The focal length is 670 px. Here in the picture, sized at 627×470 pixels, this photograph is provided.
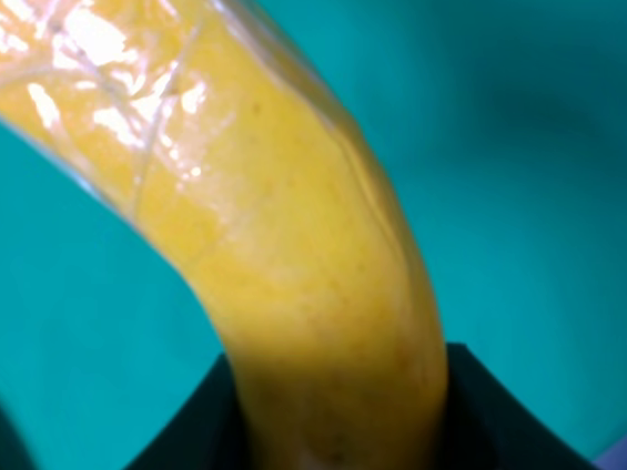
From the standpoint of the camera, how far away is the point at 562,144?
34.8cm

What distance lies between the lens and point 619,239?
36.3cm

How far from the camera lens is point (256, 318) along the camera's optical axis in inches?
3.35

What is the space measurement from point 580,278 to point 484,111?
0.106 m

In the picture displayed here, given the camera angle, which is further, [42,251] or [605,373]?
[605,373]

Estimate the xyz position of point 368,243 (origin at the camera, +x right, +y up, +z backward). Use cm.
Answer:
(0.7, -0.1, -8.5)

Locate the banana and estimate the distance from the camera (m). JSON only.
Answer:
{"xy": [284, 253], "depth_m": 0.082}

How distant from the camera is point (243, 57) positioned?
8.0 centimetres

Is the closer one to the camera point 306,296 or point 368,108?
point 306,296

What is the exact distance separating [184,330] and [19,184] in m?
0.104

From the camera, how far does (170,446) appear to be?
79mm

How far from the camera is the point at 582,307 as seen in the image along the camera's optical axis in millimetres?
367

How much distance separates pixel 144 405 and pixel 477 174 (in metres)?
0.205

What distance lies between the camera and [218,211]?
8.1cm

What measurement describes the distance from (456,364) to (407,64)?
0.827 feet

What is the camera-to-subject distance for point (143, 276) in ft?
1.078

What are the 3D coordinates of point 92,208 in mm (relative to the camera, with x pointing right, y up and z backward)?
(-104, 12, -319)

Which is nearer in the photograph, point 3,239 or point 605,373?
point 3,239
